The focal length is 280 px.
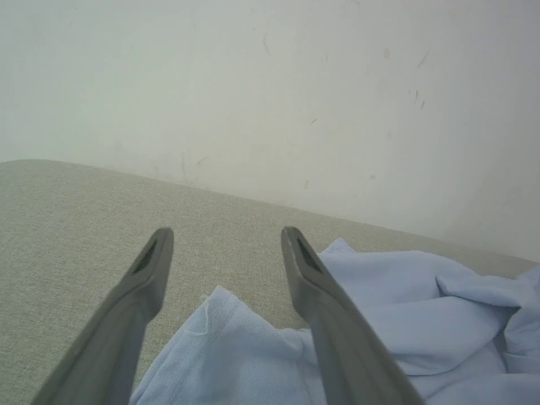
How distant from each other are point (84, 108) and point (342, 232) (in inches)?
21.12

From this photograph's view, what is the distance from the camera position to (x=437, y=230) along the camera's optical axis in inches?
26.27

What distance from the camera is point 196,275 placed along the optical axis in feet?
0.858

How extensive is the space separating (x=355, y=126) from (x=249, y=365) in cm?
46.8

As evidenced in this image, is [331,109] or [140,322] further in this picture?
[331,109]

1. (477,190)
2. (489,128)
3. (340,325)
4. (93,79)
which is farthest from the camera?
(477,190)

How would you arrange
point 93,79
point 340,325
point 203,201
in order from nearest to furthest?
point 340,325 < point 203,201 < point 93,79

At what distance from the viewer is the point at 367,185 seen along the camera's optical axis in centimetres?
60.9

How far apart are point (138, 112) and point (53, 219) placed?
31.0cm

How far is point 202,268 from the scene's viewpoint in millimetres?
272

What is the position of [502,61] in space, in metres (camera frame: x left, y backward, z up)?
(-0.392, -0.489, 0.238)

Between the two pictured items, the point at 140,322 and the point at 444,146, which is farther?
the point at 444,146

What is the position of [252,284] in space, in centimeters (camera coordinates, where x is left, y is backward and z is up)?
(1.8, -27.0, -7.9)

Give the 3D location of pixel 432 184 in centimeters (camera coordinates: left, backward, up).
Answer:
(-33.4, -60.9, 3.8)

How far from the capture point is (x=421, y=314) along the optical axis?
277mm

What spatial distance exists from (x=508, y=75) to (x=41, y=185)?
76.0 cm

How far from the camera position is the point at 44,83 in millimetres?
482

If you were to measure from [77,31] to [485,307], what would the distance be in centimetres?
70.8

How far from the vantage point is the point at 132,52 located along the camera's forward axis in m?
0.463

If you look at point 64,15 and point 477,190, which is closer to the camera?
point 64,15

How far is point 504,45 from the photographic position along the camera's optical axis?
0.476 meters

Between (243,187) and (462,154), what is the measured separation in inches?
17.27

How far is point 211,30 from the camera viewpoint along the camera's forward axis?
0.451m
